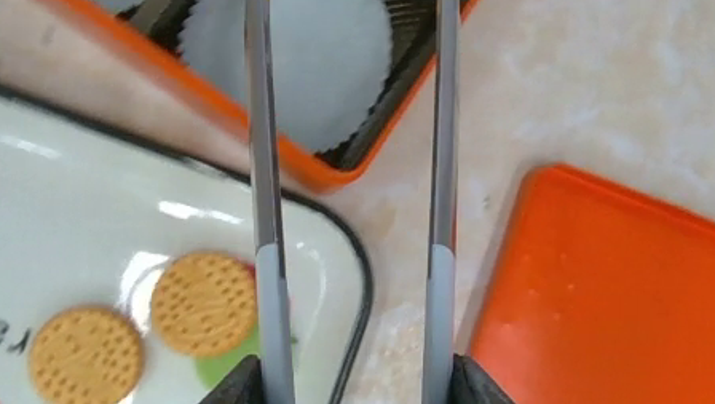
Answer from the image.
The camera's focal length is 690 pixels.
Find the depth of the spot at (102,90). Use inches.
About 12.9 in.
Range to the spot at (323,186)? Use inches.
12.3 in from the camera.
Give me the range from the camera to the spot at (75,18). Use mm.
The spot at (75,18) sits about 309 mm away.
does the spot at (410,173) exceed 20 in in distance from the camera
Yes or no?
No
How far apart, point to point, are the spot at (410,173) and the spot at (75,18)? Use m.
About 0.167 m apart.
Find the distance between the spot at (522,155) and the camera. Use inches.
Maybe 14.4 in.
